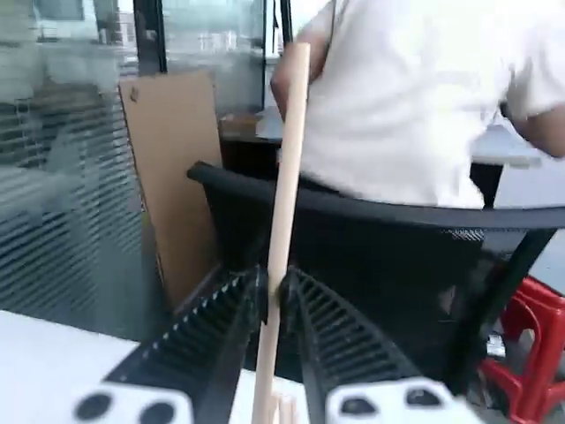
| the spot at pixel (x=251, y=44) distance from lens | 194.7 cm |
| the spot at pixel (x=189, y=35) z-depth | 143.0 cm |
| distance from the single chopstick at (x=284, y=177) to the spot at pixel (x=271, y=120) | 186.8 cm |
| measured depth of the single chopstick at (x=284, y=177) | 13.7 cm |
